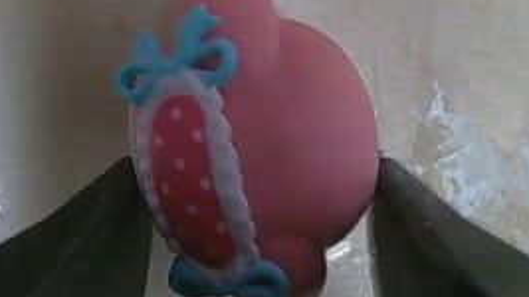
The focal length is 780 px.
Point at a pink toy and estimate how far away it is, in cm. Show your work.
Position in the image: (254, 141)
Opposite edges: (139, 171), (371, 104)
Size in the image = √((371 - 139)² + (171 - 104)²) = 241 px
True size ≈ 3.9 cm
Depth = focal length · true size / size in the image = 780 · 3.9 / 241 = 12.6 cm
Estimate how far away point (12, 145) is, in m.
0.157
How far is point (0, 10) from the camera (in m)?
0.151
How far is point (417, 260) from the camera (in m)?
0.100
